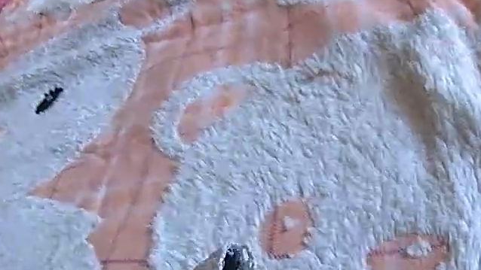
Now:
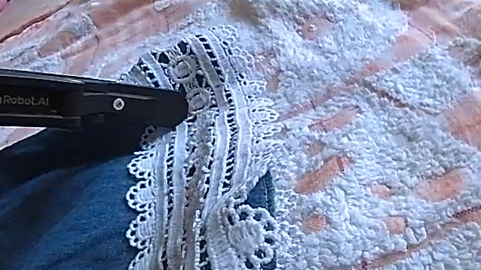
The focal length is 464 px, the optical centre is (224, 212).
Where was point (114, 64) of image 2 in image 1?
[204, 105]
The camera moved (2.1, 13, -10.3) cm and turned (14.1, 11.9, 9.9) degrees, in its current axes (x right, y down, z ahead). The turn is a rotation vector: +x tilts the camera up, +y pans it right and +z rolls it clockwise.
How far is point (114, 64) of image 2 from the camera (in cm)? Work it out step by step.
Same point in image 1: (204, 105)
Lens distortion: too large to triangulate
Depth by eye ≈ 35.4 cm
